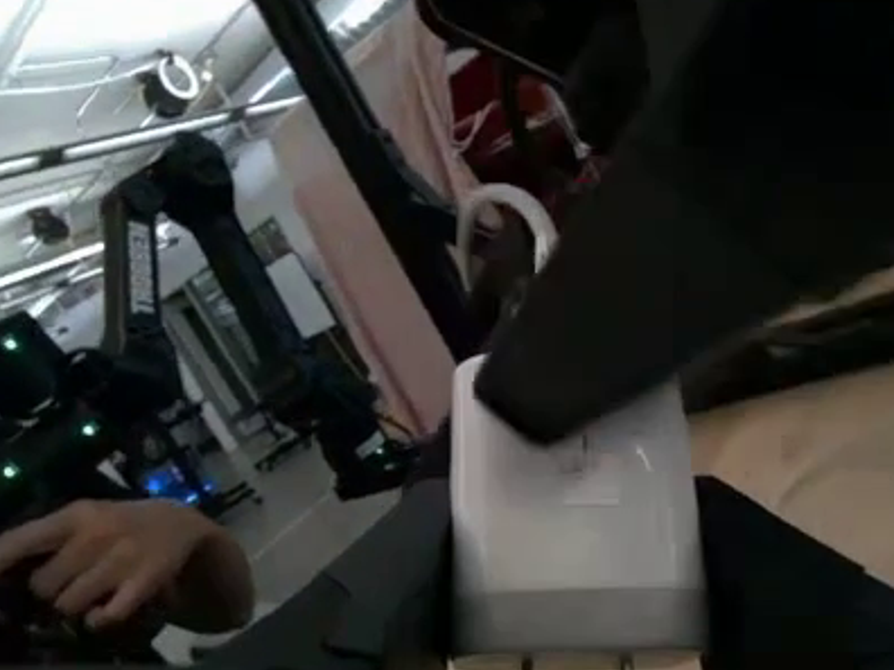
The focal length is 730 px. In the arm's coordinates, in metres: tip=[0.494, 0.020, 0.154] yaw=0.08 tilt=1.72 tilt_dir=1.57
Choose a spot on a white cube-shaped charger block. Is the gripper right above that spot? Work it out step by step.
White cube-shaped charger block: pixel (574, 519)
Going straight down, the gripper lands: below the picture
Gap right in the picture ~ 0.000 m
Gap up in the picture ~ -0.020 m, ignoring height (the point only appears above the landing spot because of the viewpoint)
Picture right, in the arm's axes = (cos(yaw), sin(yaw)) = (cos(0.08), sin(0.08)) = (0.997, 0.080)
Picture up, in the arm's axes = (-sin(yaw), cos(yaw)) = (-0.080, 0.997)
Move = gap right * picture right + gap up * picture up = 0.000 * (0.997, 0.080) + (-0.020) * (-0.080, 0.997) = (0.002, -0.020) m
Goal = tip + move = (0.494, 0.020) + (0.002, -0.020) = (0.496, 0.000) m
Length of the move = sqrt(0.002**2 + (-0.020)**2) = 0.02010 m
Lined up (within 0.02 m)? 0.02010 >= 0.02, so no
